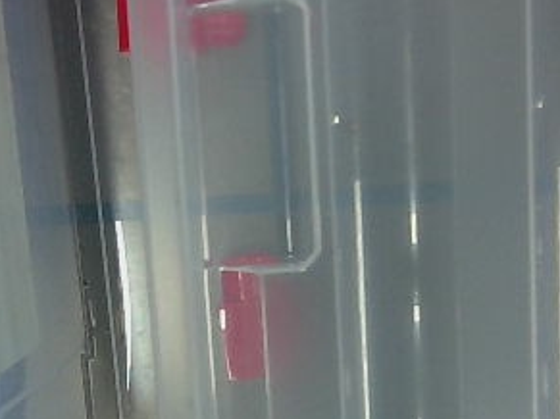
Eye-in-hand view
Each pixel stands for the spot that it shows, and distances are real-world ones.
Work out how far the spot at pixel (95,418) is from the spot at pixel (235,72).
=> 0.187 metres
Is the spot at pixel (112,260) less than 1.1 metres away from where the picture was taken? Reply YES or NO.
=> YES
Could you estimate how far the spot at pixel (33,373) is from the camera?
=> 0.366 metres
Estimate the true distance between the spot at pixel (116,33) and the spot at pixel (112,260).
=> 0.110 metres
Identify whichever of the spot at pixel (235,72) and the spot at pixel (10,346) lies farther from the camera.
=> the spot at pixel (235,72)
